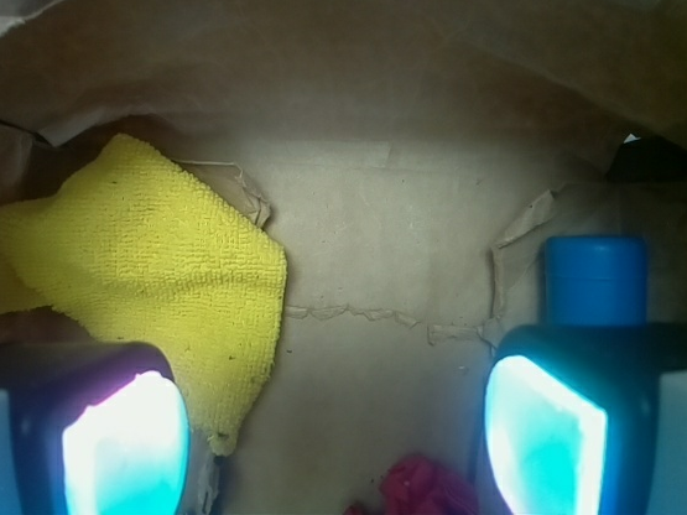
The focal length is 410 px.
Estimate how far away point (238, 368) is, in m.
0.136
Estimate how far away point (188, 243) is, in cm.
13.3
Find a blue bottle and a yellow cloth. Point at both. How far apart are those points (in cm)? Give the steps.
Blue bottle: at (593, 280), depth ≈ 11.8 cm
Yellow cloth: at (150, 263), depth ≈ 12.9 cm
Difference across the image ≈ 13.6 cm
Depth difference = 12.9 - 11.8 = 1.1 cm
Distance = sqrt(difference across the image^2 + depth difference^2) = sqrt(13.6^2 + 1.1^2) = 13.6 cm
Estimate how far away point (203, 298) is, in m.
0.135
